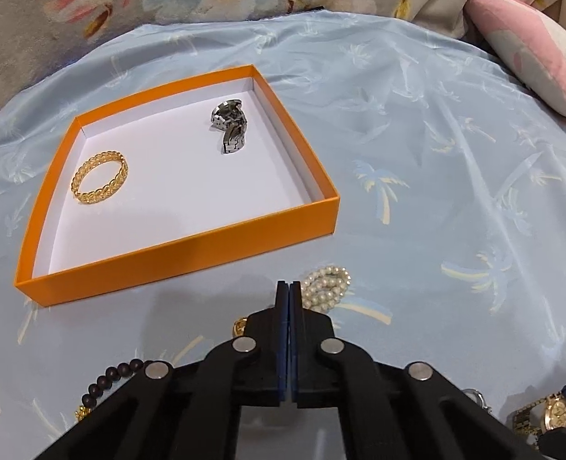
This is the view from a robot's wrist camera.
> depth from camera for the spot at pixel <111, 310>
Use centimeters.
13.9 centimeters.
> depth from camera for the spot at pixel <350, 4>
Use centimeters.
37.0 centimeters.
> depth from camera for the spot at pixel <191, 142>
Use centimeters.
22.8 centimeters.
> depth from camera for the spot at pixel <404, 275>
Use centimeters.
14.8 centimeters.
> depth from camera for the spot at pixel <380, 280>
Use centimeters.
14.7 centimeters.
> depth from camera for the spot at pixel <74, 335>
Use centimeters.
12.7 centimeters.
